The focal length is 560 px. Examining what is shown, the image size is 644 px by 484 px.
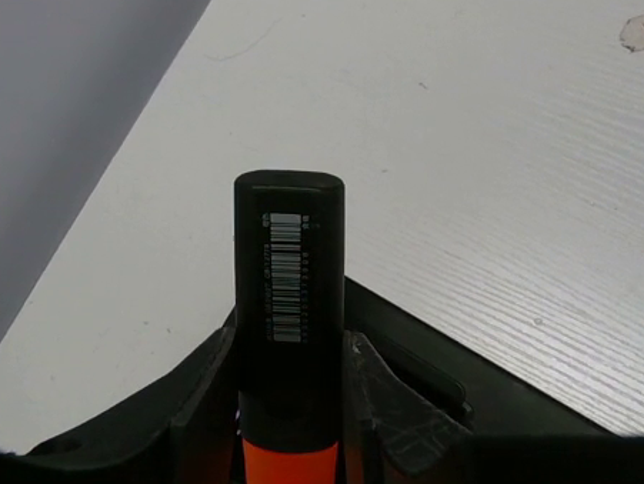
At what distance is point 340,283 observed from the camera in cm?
13.5

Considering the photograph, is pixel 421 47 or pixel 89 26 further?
pixel 89 26

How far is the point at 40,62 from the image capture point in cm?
36.0

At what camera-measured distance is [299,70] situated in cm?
37.1

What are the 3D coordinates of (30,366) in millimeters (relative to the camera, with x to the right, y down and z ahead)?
(-198, 84, 369)

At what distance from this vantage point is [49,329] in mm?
372

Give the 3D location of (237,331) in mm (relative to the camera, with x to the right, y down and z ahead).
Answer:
(-21, 22, 138)

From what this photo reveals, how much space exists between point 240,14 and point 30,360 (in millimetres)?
277

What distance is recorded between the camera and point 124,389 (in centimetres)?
34.5

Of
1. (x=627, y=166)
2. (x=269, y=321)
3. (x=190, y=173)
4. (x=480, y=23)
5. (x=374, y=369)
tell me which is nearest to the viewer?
(x=374, y=369)

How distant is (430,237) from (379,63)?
0.12 meters

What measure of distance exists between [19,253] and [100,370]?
114 millimetres

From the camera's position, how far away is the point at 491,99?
0.33 meters

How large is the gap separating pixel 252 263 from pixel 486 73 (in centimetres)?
25.4

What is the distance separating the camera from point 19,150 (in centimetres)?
37.3

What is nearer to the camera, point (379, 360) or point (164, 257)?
point (379, 360)

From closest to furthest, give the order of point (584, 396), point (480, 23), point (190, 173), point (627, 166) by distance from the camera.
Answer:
point (584, 396) → point (627, 166) → point (480, 23) → point (190, 173)

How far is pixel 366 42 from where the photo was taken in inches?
14.30

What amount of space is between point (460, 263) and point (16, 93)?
11.52 inches

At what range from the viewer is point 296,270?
130 mm

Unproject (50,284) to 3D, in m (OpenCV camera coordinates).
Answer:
(-0.188, 0.030, 0.381)

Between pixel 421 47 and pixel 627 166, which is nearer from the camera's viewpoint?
pixel 627 166

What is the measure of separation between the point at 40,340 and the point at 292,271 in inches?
12.20
